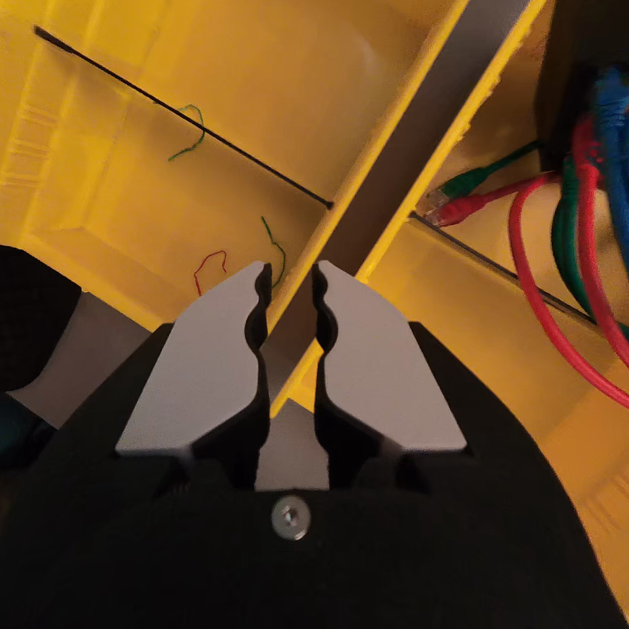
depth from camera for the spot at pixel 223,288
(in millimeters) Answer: roughly 108 mm
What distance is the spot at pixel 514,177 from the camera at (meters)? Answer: roughly 0.233 m
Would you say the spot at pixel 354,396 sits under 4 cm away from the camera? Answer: no
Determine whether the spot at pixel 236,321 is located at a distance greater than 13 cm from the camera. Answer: no
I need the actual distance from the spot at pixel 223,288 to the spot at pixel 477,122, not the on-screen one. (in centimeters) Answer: roughly 22.4 cm
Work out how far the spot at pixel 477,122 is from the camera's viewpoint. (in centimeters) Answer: roughly 22.6 cm
